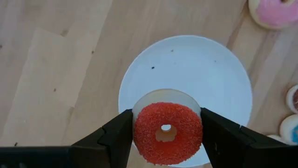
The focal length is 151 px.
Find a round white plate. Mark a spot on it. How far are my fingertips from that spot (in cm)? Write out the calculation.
Where the fingertips would meet: pixel (164, 112), depth ~ 11.0 cm
Round white plate: pixel (186, 70), depth ~ 23.0 cm
Ahead = object depth - fingertip depth = 23.0 - 11.0 = 12.0 cm
Right of the fingertips ~ 4.5 cm
Down from the fingertips ~ -4.3 cm
Distance = sqrt(ahead**2 + right**2 + down**2) = sqrt(12.0**2 + 4.5**2 + (-4.3)**2) = 13.5 cm
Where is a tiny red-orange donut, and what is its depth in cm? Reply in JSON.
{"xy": [167, 133], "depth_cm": 9.4}
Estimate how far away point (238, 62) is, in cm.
21.6
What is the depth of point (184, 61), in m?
0.229
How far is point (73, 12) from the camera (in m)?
0.223
